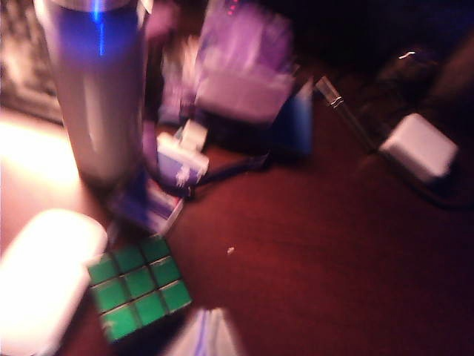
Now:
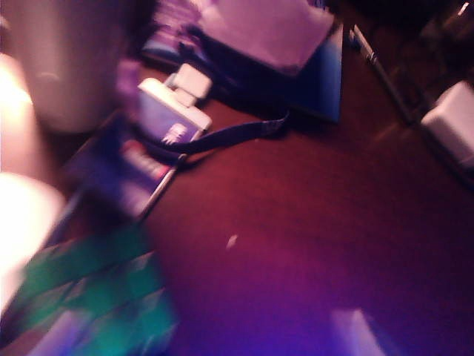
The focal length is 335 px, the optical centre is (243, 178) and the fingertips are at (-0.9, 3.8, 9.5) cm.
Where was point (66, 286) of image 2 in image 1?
[114, 279]
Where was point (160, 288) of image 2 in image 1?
[181, 278]
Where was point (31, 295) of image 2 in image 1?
[90, 284]
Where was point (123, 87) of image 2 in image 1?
[144, 142]
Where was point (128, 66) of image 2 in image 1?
[148, 126]
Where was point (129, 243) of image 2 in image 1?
[156, 249]
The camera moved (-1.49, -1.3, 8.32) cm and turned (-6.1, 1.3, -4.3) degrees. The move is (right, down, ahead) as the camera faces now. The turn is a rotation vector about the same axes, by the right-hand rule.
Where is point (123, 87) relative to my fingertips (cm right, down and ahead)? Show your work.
Match in image 1: (144, 142)
Lens distortion: small
With the camera's turn undone = (144, 142) rotated by (6.1, -1.3, 4.3) degrees = (138, 97)
Parallax in x = 138 - 123 = 15 px
Pixels from centre = 138 - 243 = -105 px
Depth = (focal length * move right - pixels from centre * move ahead) / parallax = (335 * (-1.49) - (-105) * 8.32) / 15 = (-499.15 - (-873.6)) / 15 = 374.45 / 15 = 25.0 cm
Right of the camera = (x - centre x) * depth / focal length = (123 - 243) * 25.0 / 335 = -9.0 cm
Down from the camera = (y - centre y) * depth / focal length = (87 - 178) * 25.0 / 335 = -6.8 cm
From the fingertips = (right, down, depth) - fingertips = (-9.0, -6.8, 25.0) - (-0.9, 3.8, 9.5) = (-8.1, -10.6, 15.5) cm
Between the fingers? no
